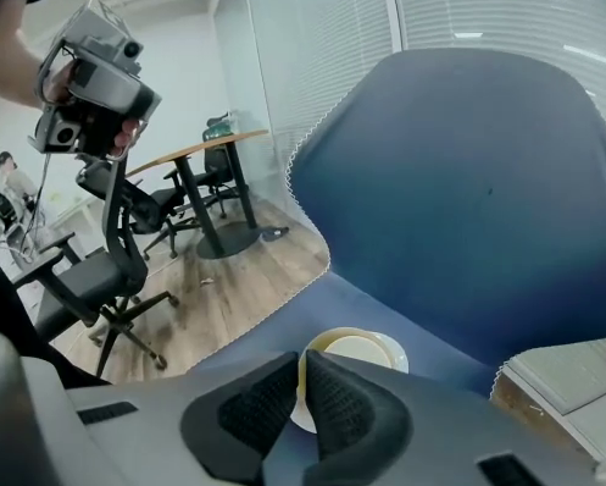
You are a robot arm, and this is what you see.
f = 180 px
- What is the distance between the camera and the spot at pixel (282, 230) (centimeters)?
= 152.2
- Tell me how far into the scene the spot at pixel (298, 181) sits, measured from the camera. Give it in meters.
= 0.301
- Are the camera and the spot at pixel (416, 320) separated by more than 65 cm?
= Nope.
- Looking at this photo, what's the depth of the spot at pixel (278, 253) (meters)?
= 1.303
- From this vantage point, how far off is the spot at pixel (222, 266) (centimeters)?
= 124.7
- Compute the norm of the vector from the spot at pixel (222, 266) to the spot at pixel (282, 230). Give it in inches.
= 21.9
